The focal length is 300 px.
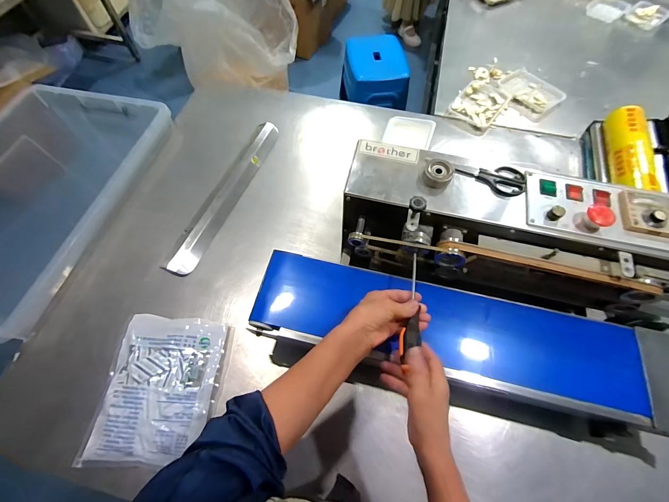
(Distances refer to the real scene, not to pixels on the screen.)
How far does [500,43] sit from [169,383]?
148.1cm

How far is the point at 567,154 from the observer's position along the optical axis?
2.944ft

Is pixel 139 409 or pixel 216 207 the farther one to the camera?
pixel 216 207

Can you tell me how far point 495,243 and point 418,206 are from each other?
0.520ft

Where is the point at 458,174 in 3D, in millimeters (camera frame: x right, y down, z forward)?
(207, -128, 507)

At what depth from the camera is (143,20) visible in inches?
74.69

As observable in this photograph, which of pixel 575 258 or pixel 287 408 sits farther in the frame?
pixel 575 258

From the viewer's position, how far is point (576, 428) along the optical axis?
577 mm

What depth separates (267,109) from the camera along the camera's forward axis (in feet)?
3.322

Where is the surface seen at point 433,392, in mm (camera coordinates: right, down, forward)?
(120, 171, 368)

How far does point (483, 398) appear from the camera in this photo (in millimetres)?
679

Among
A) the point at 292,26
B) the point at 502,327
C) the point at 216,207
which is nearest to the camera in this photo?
the point at 502,327

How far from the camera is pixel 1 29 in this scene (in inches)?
57.04

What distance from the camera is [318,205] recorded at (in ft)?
2.657

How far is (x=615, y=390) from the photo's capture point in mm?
506

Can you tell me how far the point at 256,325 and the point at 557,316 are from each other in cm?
59.2

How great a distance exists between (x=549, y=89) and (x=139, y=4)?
2266 millimetres

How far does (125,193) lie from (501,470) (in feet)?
3.452

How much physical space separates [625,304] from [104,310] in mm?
1005

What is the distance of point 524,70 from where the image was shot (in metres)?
1.032

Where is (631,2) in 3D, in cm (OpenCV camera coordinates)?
(120.5, -100.6, 123.5)

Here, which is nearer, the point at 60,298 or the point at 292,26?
the point at 60,298

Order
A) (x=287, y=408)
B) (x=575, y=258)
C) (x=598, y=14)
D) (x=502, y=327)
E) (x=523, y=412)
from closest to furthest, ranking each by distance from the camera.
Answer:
(x=287, y=408) → (x=575, y=258) → (x=523, y=412) → (x=502, y=327) → (x=598, y=14)
